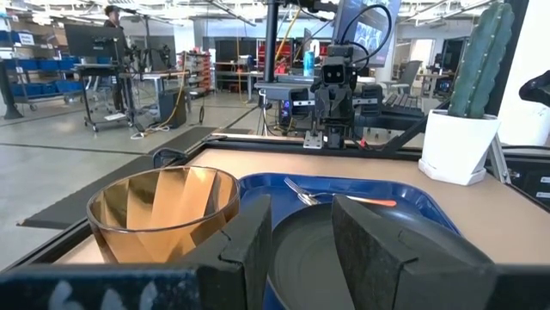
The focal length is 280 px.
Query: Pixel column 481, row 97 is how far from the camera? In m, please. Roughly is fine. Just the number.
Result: 0.6
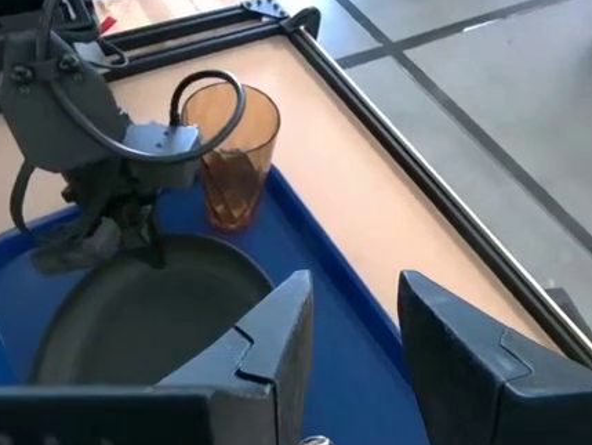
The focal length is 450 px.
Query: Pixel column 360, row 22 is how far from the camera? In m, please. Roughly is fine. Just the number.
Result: 2.3
